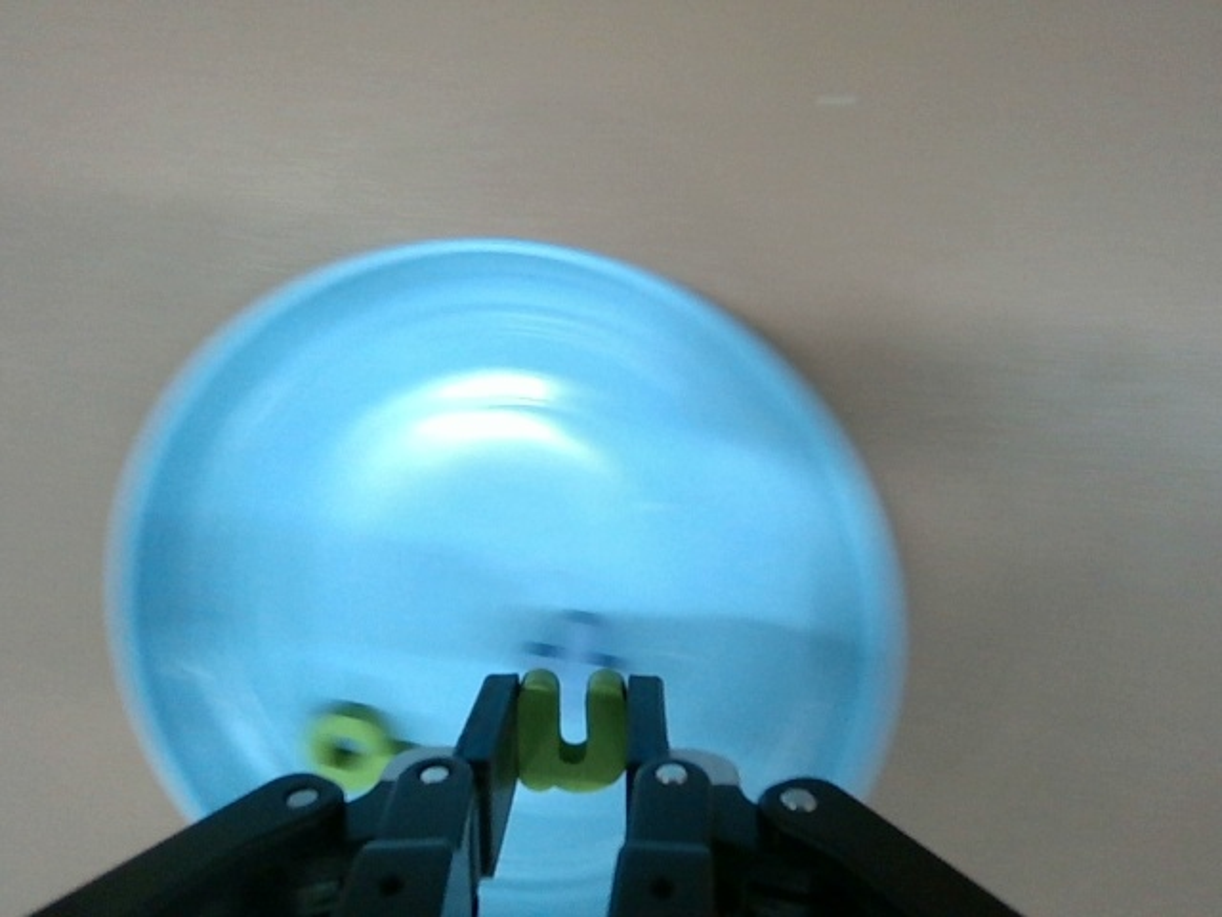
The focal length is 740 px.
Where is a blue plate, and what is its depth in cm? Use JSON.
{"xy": [455, 463], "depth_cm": 20.3}
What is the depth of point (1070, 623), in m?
0.202
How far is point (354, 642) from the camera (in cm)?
21.5
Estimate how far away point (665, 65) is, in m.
0.186
